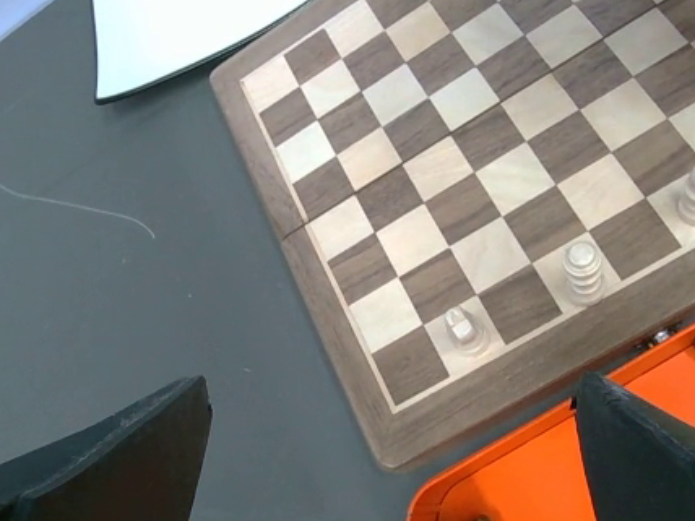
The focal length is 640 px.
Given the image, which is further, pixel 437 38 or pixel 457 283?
pixel 437 38

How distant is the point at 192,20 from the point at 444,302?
0.968 ft

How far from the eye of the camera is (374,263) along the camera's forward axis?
33.8cm

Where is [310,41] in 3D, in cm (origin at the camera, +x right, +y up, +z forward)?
(-2.2, 13.7, 41.2)

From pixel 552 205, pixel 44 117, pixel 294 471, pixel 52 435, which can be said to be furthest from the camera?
pixel 44 117

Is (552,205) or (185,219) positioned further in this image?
(185,219)

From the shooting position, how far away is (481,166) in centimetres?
33.3

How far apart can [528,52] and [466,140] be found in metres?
0.06

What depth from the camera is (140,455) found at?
0.11m

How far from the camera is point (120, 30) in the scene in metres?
0.50

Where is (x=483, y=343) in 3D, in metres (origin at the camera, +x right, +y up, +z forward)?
(0.063, -0.039, 0.292)

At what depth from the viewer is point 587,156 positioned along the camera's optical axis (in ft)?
1.03

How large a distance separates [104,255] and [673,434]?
418mm

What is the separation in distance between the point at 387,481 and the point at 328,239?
0.13m

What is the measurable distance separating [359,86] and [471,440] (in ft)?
0.70

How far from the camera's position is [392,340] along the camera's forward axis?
1.048ft

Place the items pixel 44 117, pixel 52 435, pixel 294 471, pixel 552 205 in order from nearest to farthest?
1. pixel 552 205
2. pixel 294 471
3. pixel 52 435
4. pixel 44 117

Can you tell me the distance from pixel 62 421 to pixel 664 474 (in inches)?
16.00

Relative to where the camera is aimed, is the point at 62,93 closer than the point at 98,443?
No

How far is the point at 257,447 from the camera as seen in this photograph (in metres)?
0.36

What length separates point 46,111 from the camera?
530mm

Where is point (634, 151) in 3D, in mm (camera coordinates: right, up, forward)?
(139, 53, 305)

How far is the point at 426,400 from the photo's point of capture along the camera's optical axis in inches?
11.91
